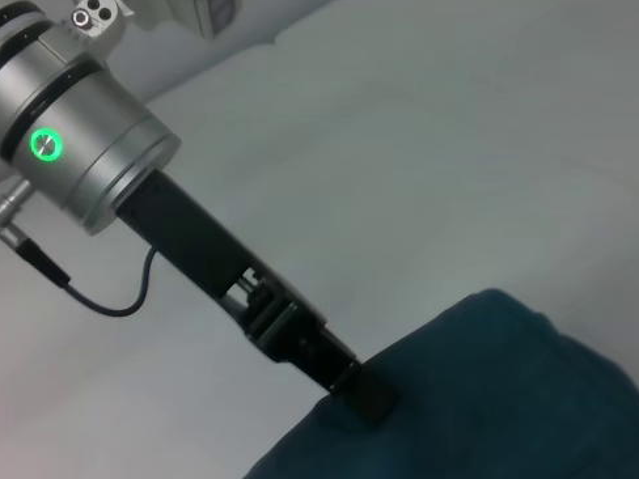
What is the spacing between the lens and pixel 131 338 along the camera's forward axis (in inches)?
21.31

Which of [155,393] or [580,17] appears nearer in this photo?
[155,393]

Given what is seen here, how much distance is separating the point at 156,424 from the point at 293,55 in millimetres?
462

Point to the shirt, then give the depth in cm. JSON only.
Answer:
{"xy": [506, 440], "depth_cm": 38.0}

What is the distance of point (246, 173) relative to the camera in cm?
66.6

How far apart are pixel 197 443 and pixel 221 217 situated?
0.21 meters

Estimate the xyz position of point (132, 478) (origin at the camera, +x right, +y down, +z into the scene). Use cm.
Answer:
(-10.4, 13.3, 44.8)

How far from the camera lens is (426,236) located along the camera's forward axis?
0.54m

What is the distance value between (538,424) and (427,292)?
13.1 cm

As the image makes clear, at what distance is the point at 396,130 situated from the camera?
657 mm

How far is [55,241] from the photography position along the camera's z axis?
661 millimetres

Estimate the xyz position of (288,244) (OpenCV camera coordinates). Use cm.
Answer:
(-2.2, 0.3, 57.4)

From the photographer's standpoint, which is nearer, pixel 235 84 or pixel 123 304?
pixel 123 304

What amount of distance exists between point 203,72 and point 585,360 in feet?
1.83

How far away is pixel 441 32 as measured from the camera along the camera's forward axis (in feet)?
2.53

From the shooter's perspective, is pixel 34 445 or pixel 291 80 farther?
pixel 291 80

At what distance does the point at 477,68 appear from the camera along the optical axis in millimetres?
701

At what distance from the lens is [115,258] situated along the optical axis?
0.62 meters
